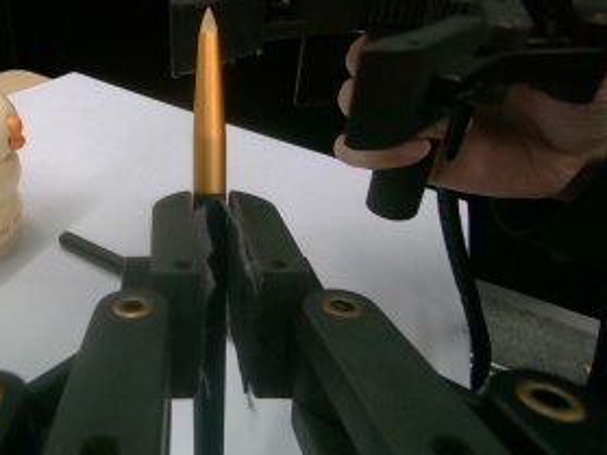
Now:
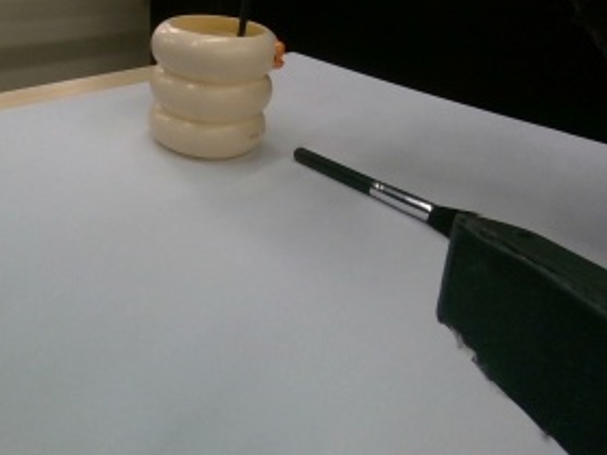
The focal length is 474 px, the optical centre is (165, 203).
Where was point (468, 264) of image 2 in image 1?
on the gripper
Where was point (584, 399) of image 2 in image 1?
on the gripper
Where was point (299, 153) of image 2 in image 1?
[65, 239]
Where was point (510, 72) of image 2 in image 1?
[285, 76]
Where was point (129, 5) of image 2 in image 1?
out of view
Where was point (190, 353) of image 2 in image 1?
out of view
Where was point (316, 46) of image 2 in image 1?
[113, 44]
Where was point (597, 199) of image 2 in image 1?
[356, 244]
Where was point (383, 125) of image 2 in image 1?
[165, 172]
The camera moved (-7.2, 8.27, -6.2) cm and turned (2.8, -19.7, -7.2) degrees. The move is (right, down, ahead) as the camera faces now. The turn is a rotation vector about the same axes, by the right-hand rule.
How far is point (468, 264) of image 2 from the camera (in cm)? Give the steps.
Match in image 1: it moves with the camera, so can't triangulate
Depth ≈ 8.2 cm
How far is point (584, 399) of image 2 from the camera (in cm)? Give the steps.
Match in image 1: it moves with the camera, so can't triangulate
Depth ≈ 6.3 cm
